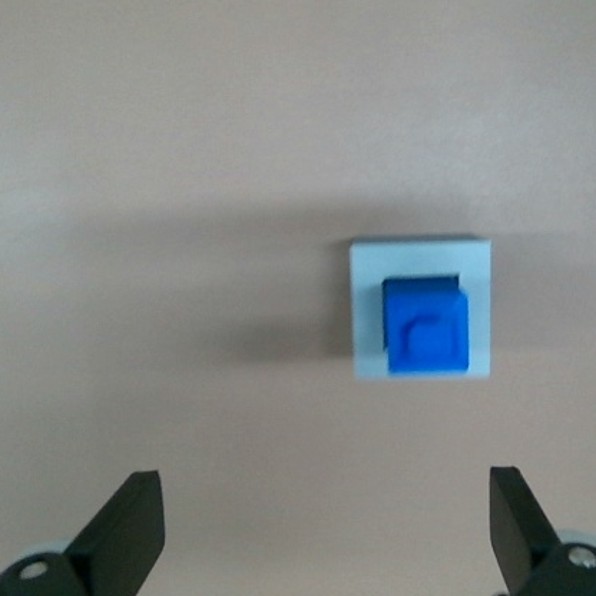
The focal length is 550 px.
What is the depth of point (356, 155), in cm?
42.8
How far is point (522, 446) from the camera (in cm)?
45.9
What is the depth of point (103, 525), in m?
0.113
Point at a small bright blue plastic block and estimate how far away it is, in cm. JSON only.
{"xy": [424, 308], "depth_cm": 32.1}
